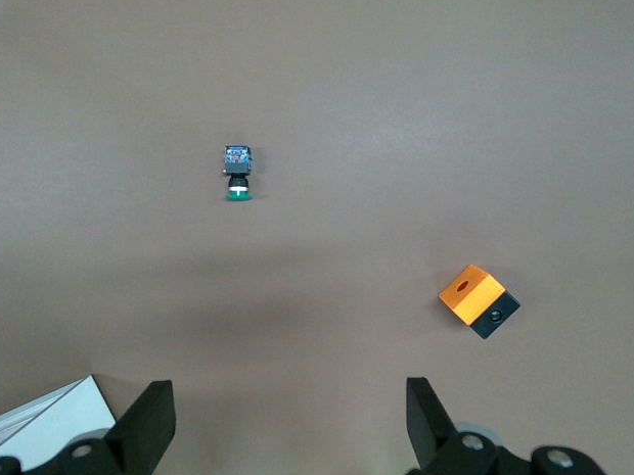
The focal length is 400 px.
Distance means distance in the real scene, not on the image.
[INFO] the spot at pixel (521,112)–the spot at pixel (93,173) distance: 0.649m
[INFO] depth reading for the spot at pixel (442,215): 0.597m
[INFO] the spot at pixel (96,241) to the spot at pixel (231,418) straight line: 0.364m
